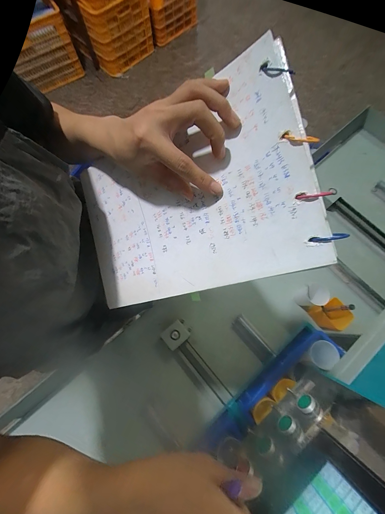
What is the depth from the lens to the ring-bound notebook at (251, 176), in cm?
26.4
